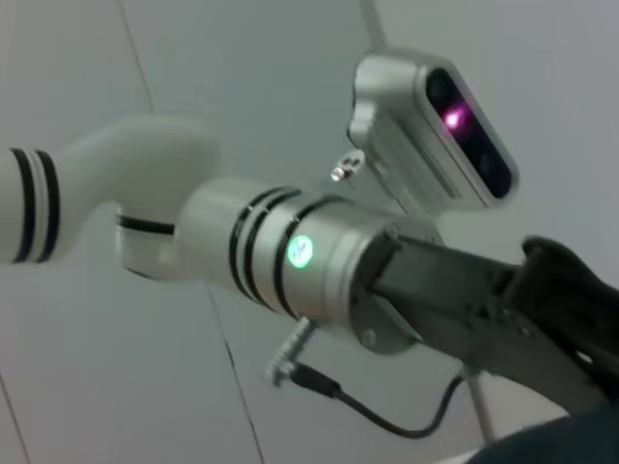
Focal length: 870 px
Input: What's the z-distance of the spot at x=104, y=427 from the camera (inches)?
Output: 54.0 in
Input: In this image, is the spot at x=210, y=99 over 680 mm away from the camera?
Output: yep
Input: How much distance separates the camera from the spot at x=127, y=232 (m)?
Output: 0.539 m
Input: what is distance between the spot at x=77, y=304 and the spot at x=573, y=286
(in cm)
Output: 113.4 cm
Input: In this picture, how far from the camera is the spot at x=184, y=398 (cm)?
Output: 137.7 cm
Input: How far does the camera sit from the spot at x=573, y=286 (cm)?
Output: 31.9 cm
